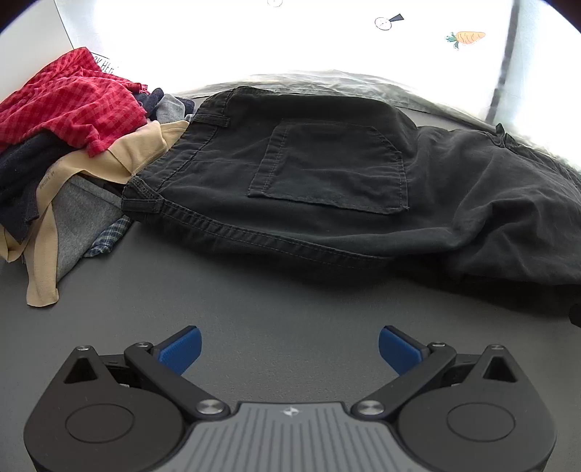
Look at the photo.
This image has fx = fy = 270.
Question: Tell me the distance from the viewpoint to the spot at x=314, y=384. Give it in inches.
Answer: 6.8 inches

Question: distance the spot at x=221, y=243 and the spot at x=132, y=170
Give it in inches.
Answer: 6.2 inches

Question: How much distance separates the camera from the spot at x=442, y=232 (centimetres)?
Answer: 18.5 centimetres

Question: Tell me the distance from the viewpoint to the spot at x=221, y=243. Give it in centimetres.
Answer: 21.1 centimetres

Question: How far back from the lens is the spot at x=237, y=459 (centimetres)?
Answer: 4.2 centimetres

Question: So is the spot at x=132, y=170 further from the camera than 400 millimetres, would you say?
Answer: No

